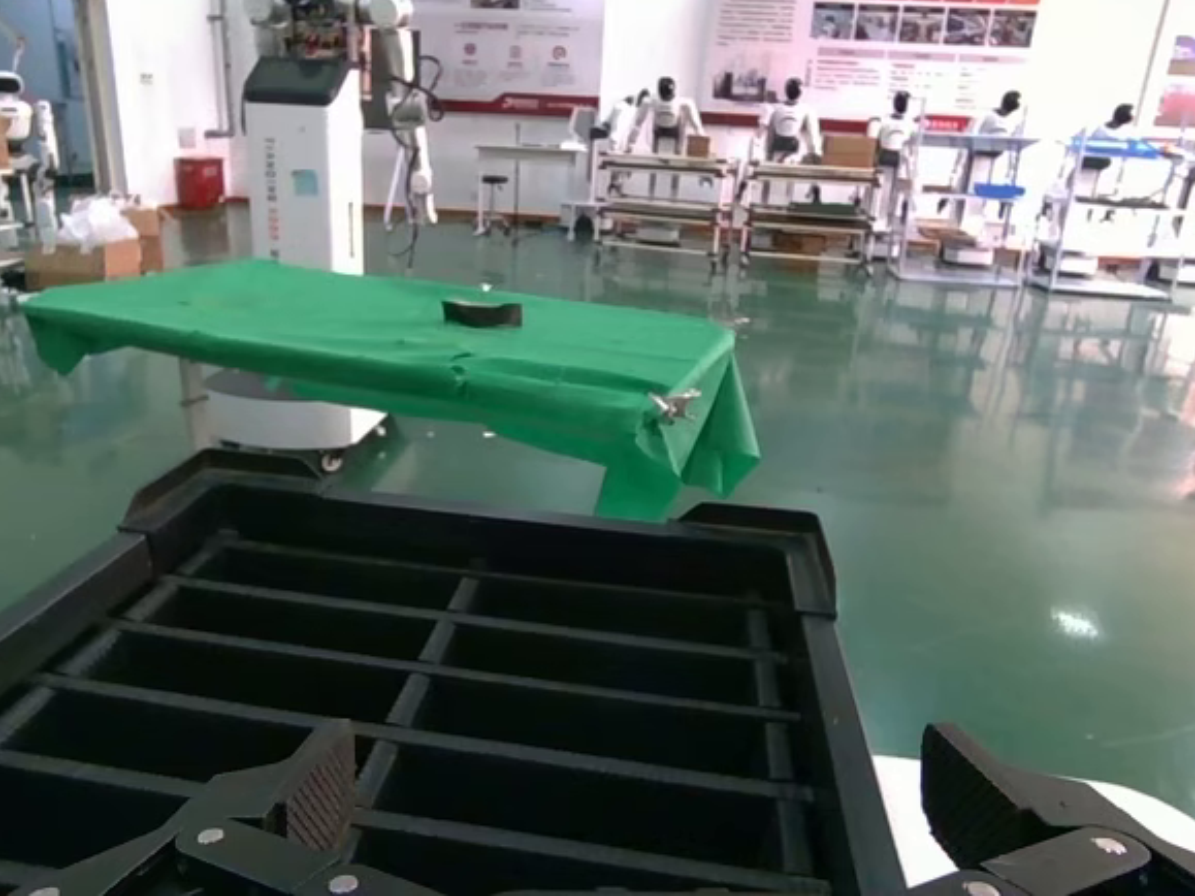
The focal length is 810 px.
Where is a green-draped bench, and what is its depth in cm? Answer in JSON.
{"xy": [405, 349], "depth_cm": 120.4}
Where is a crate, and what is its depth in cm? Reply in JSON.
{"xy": [469, 630], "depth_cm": 36.1}
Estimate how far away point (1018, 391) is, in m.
3.72
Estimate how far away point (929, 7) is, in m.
6.24
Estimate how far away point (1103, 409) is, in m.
3.55
